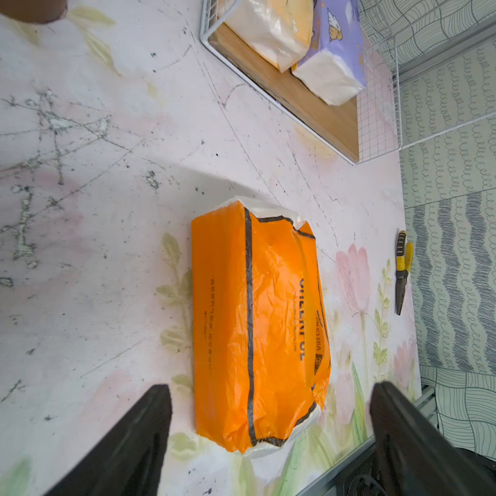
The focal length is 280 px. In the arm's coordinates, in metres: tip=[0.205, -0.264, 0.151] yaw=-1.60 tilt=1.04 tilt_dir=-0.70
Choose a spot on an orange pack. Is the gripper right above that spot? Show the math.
Orange pack: at (261, 338)
Spot straight below the gripper: (124, 363)
Gap right in the image ≈ 0.060 m
Gap up in the image ≈ 0.015 m
Image right, in the arm's axes = (cos(yaw), sin(yaw)) = (cos(-1.60), sin(-1.60)) = (-0.029, -1.000)
Image up, in the arm's axes = (-sin(yaw), cos(yaw)) = (1.000, -0.029)
Move = gap right × image right + gap up × image up = 0.060 × (-0.029, -1.000) + 0.015 × (1.000, -0.029) = (0.013, -0.060) m
New position = tip + move = (0.205, -0.264) + (0.013, -0.060) = (0.218, -0.324) m
Length of the move = √(0.013² + (-0.060)²) = 0.061 m
Lined up (within 0.02 m)? 0.061 ≥ 0.02, so no
